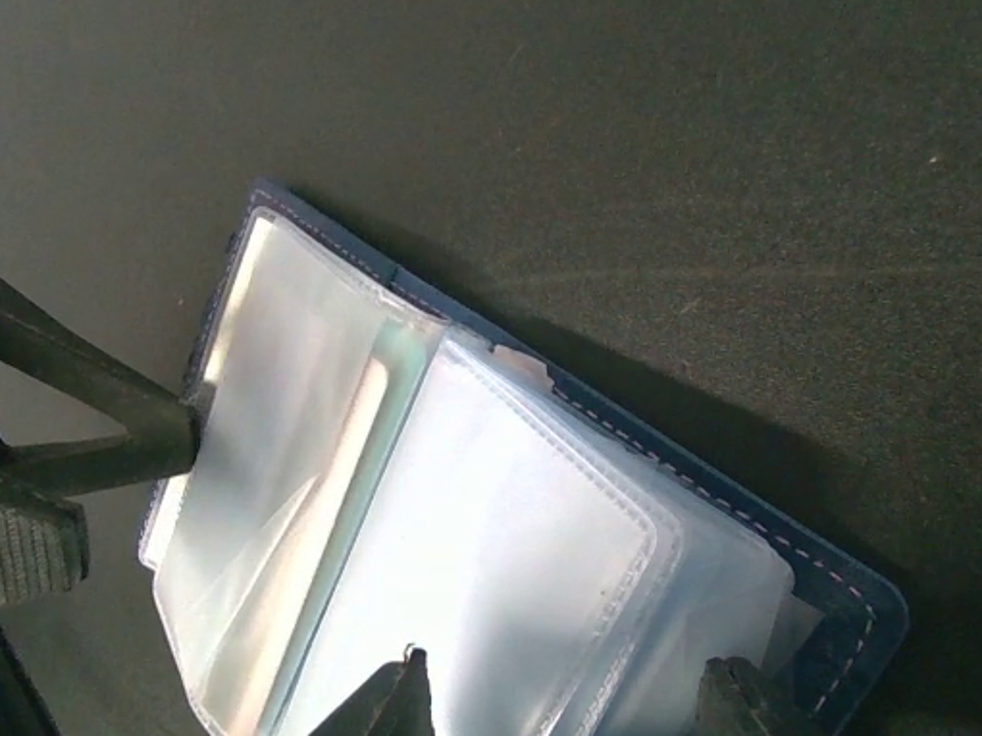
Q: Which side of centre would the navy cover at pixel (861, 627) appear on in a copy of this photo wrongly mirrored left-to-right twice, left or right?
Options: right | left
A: right
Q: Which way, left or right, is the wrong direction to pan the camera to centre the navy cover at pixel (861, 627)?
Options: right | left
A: left
